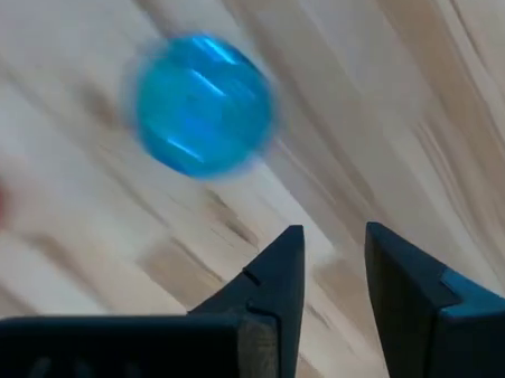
How far laterally do the gripper fingers have to travel to be aligned with the blue vase? A rough figure will do. 6 cm to the left
If the hand keeps moving straight where it points, how far until the fingertips are level with the blue vase? A rough figure will do. 8 cm
Which vertical way does the arm shift, in its camera's picture, to aim straight at the blue vase? up
